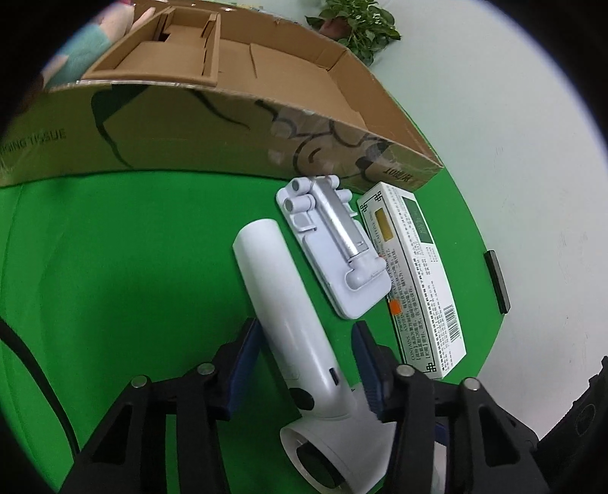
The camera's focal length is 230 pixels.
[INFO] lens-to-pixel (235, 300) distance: 12 cm.
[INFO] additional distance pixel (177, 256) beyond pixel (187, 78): 4 cm.
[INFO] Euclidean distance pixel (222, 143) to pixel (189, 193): 4 cm.
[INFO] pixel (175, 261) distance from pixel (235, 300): 4 cm.
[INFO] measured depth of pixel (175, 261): 11 cm.
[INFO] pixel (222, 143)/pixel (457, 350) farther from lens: Pixel (457, 350).
